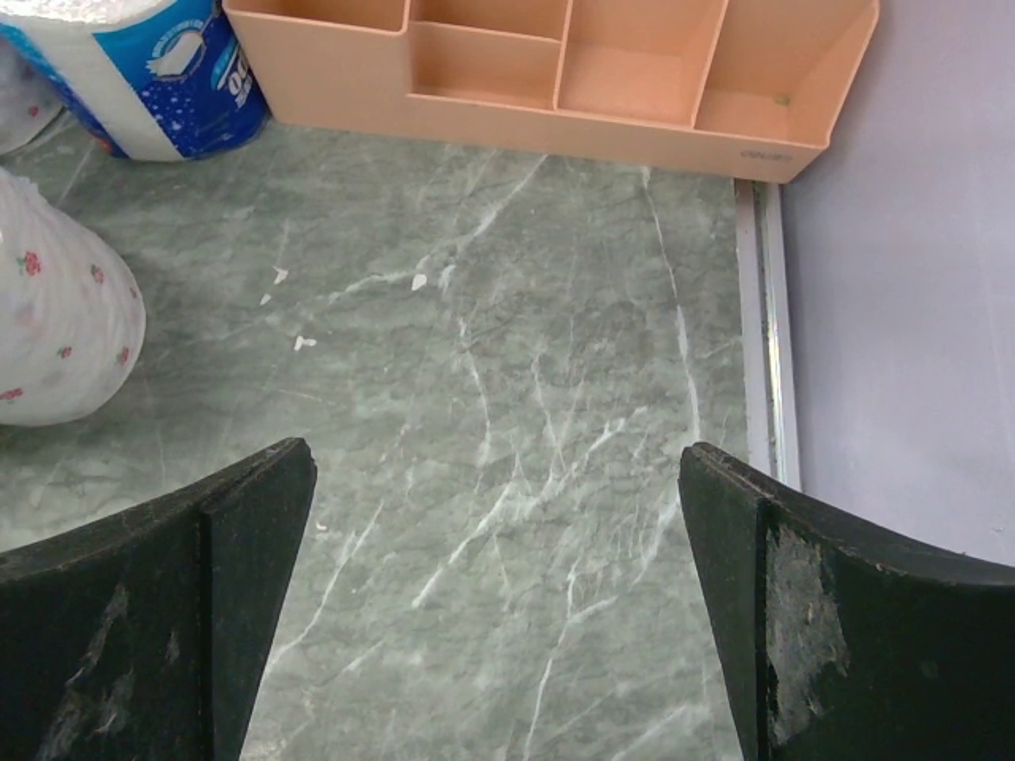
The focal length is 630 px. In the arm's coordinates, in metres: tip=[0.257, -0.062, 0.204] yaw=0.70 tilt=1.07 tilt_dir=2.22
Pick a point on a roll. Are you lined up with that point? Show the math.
Roll: pixel (153, 75)
Going straight down, the gripper lands at: (477, 474)
Offset right in the image ≈ -0.154 m
Offset up in the image ≈ 0.176 m
Image right, in the arm's axes = (cos(yaw), sin(yaw)) = (cos(0.70), sin(0.70)) = (0.765, 0.644)
Image up, in the arm's axes = (-sin(yaw), cos(yaw)) = (-0.644, 0.765)
Move = offset right · image right + offset up · image up = -0.154 · (0.765, 0.644) + 0.176 · (-0.644, 0.765) = (-0.231, 0.035) m
Target = tip + move = (0.257, -0.062) + (-0.231, 0.035) = (0.026, -0.027) m
Distance to move = √((-0.231)² + 0.035²) = 0.234 m
Lined up (within 0.02 m)? 0.234 ≥ 0.02, so no
